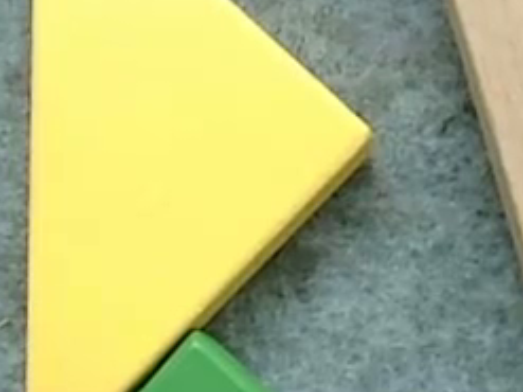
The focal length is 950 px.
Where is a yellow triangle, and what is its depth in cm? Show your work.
Pixel: (187, 145)
Edge pixels: (30, 156), (358, 162)
Apparent size = sqrt((358 - 30)^2 + (162 - 156)^2) = 328 px
True size: about 4.8 cm
Distance = focal length * true size / apparent size = 950 * 4.8 / 328 = 13.9 cm
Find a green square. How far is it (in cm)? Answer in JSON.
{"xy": [202, 388], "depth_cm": 13.3}
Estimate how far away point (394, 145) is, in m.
0.140
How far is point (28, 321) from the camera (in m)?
0.142
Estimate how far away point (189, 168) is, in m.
0.137
